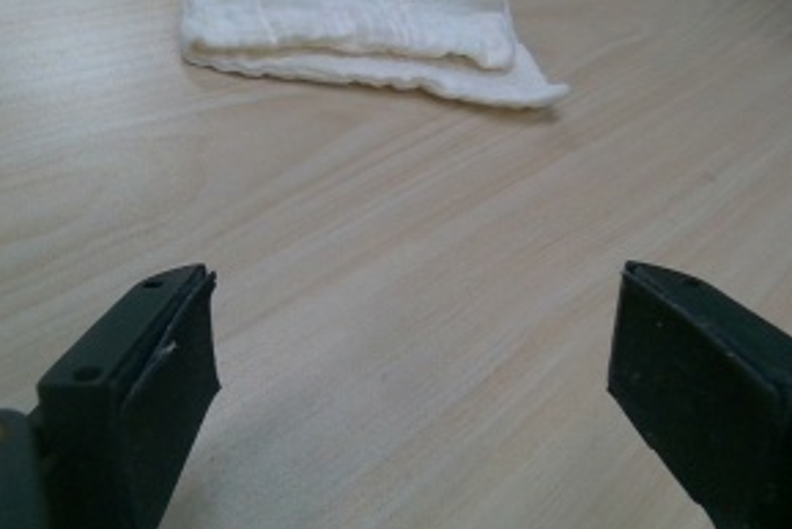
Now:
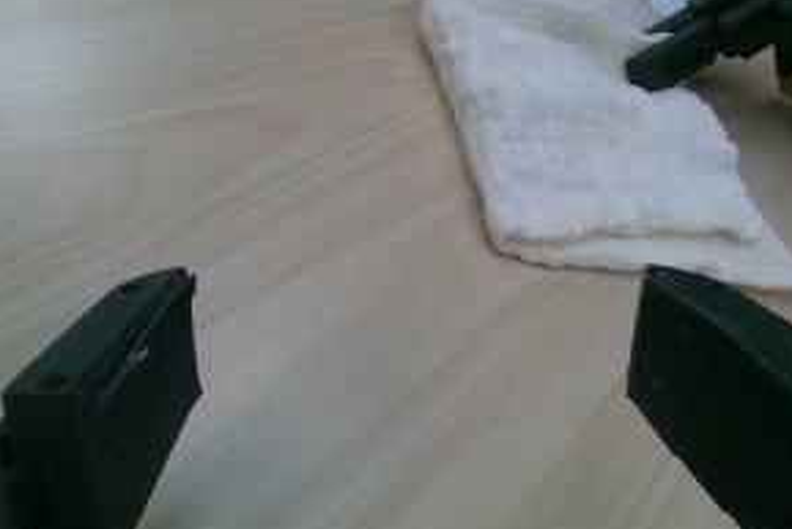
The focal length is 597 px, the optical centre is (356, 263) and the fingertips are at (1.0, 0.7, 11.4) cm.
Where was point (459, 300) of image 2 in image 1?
[523, 296]
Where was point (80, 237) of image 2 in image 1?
[146, 224]
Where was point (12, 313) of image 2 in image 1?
[81, 298]
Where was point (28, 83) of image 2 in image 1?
[98, 72]
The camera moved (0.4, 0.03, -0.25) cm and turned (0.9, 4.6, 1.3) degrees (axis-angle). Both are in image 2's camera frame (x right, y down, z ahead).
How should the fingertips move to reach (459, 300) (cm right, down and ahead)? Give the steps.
Same point in image 1: (523, 296)
Lens distortion: small, but the parallax is too slight for a reliable depth
Depth: about 18.3 cm
Right of the camera = (x - centre x) * depth / focal length = (459 - 356) * 18.3 / 597 = 3.2 cm
Down from the camera = (y - centre y) * depth / focal length = (300 - 263) * 18.3 / 597 = 1.1 cm
From the fingertips = (right, down, depth) - fingertips = (3.2, 1.1, 18.3) - (1.0, 0.7, 11.4) = (2.2, 0.4, 6.9) cm
Between the fingers? no
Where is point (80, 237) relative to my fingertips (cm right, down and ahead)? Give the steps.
Same point in image 1: (146, 224)
Lens distortion: small, but the parallax is too slight for a reliable depth
Depth: about 15.8 cm
Right of the camera = (x - centre x) * depth / focal length = (80 - 356) * 15.8 / 597 = -7.3 cm
Down from the camera = (y - centre y) * depth / focal length = (237 - 263) * 15.8 / 597 = -0.7 cm
From the fingertips = (right, down, depth) - fingertips = (-7.3, -0.7, 15.8) - (1.0, 0.7, 11.4) = (-8.3, -1.4, 4.4) cm
Between the fingers? no
